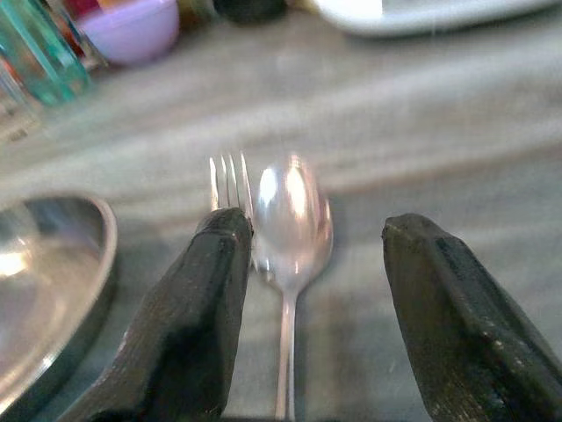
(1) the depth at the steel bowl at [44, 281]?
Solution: 6.7 in
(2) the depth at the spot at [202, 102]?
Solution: 12.4 in
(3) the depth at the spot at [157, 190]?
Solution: 8.7 in
